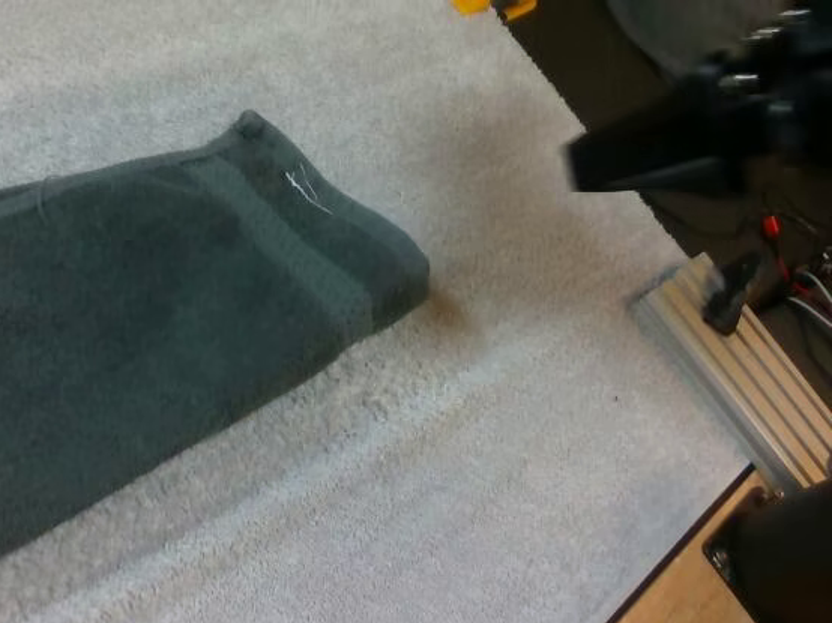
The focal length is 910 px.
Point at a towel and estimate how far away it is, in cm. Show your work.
Pixel: (98, 323)
Endpoints: (23, 185), (178, 453)
Size in pixels = sqrt((178 - 23)**2 + (453 - 185)**2) = 310 px
Actual size ~ 13.8 cm
Depth = focal length * actual size / size in pixels = 910 * 13.8 / 310 = 40.5 cm
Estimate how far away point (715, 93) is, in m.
0.36
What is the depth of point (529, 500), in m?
0.48
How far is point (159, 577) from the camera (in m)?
0.36
